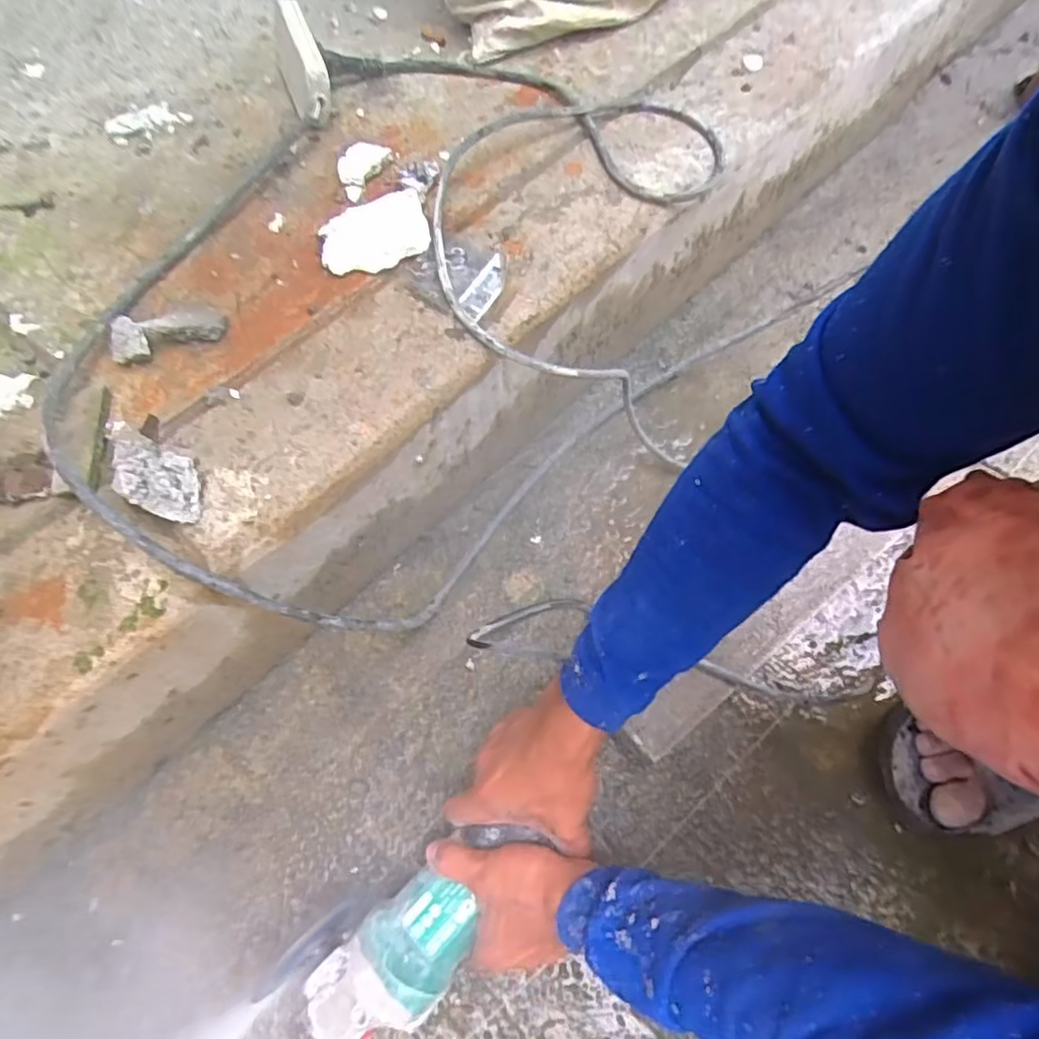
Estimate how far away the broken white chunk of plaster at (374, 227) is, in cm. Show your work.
Endpoints: (320, 259), (427, 218)
True span ≈ 9.6 cm
Apparent span = √((427 - 320)² + (259 - 218)²) = 115 px
Focal length ≈ 630 px
Distance from the camera = focal length · true span / apparent span = 630 · 9.6 / 115 = 52.6 cm
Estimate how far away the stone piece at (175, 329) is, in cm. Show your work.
Endpoints: (108, 342), (226, 332)
True span ≈ 9.3 cm
Apparent span = √((226 - 108)² + (342 - 332)²) = 118 px
Distance from the camera = focal length · true span / apparent span = 630 · 9.3 / 118 = 49.7 cm
